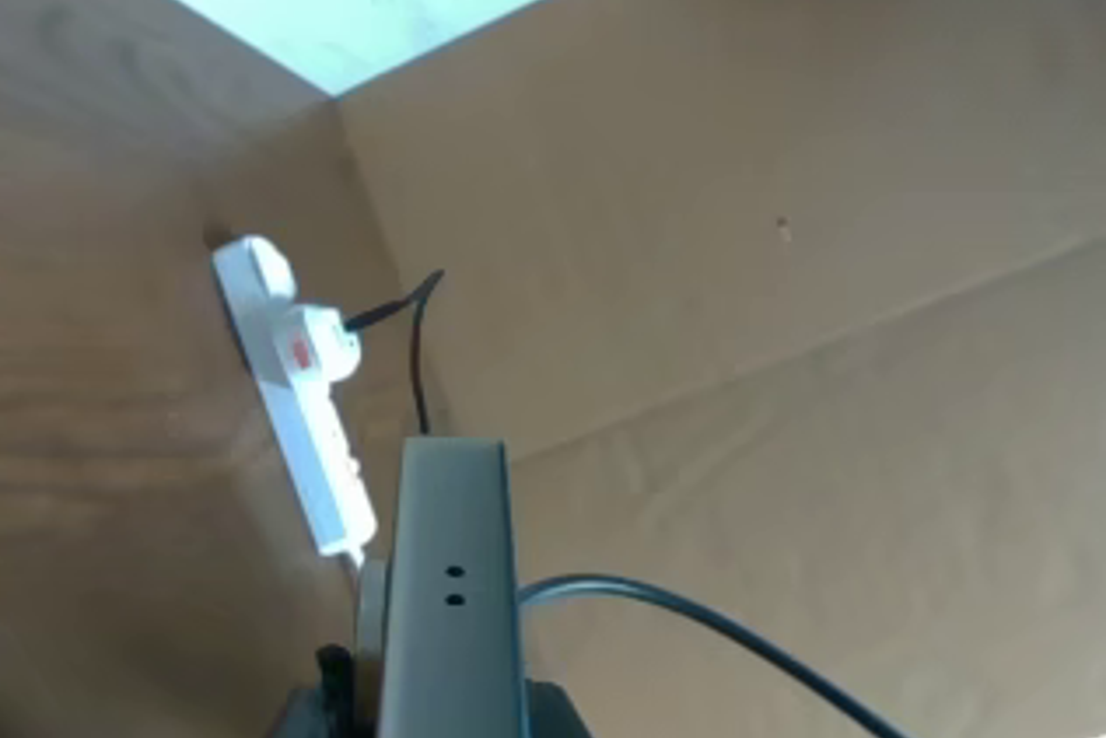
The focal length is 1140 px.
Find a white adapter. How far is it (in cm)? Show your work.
Position in the image: (302, 351)
Opposite edges: (260, 239), (371, 533)
Apparent size = √((371 − 260)² + (533 − 239)²) = 314 px
Physical size ≈ 20.6 cm
Depth = focal length × physical size / apparent size = 1140 × 20.6 / 314 = 74.8 cm
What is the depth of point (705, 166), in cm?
107.0
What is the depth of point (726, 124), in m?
1.066
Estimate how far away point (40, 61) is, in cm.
62.1
